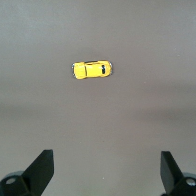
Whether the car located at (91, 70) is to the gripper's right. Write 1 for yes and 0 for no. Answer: 0
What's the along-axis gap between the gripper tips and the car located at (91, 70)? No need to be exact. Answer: Roughly 35 centimeters ahead of the tips.
